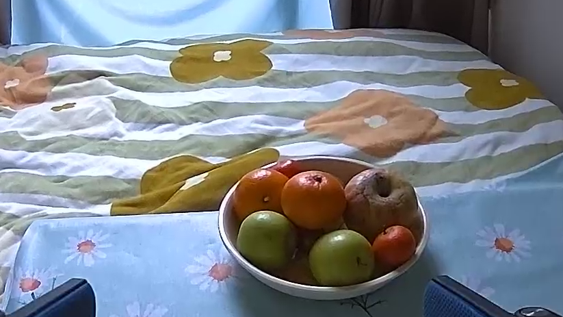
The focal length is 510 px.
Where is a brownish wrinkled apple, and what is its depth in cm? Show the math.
Location: (380, 203)
Endpoints: (345, 204), (418, 203)
Apparent size = sqrt((418 - 345)^2 + (204 - 203)^2) = 73 px
Physical size: about 6.9 cm
Distance from the camera = focal length * physical size / apparent size = 510 * 6.9 / 73 = 48.2 cm
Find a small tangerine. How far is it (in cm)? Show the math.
Location: (394, 245)
Endpoints: (376, 260), (412, 233)
Apparent size = sqrt((412 - 376)^2 + (260 - 233)^2) = 45 px
Physical size: about 4.0 cm
Distance from the camera = focal length * physical size / apparent size = 510 * 4.0 / 45 = 45.3 cm
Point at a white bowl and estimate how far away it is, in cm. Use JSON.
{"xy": [267, 281], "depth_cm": 42.0}
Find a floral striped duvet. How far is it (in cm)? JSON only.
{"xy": [131, 117], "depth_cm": 112.2}
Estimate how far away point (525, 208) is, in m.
0.527
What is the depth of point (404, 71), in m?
1.269
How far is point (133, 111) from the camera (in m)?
1.132
